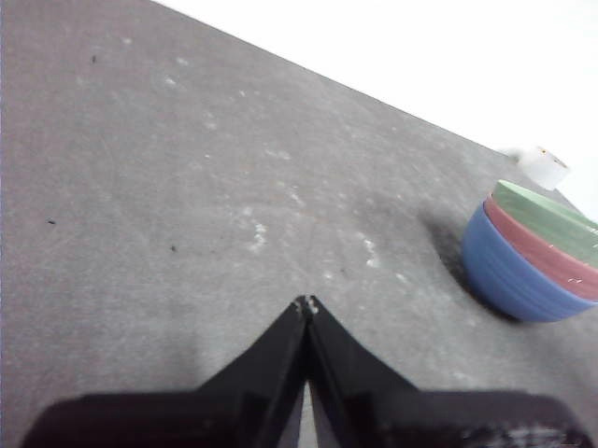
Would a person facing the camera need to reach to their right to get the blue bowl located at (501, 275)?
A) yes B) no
B
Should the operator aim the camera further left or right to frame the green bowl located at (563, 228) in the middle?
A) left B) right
B
